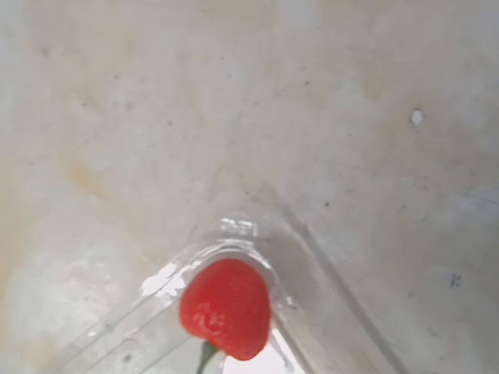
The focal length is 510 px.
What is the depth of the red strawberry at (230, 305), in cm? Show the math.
Actual size ≈ 2.4 cm
Edge pixels: (191, 283), (269, 327)
Size in pixels = sqrt((269 - 191)^2 + (327 - 283)^2) = 90 px
Distance = focal length * actual size / size in pixels = 510 * 2.4 / 90 = 13.6 cm
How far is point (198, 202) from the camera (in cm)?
16.0
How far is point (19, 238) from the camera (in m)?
0.172
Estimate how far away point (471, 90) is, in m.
0.145
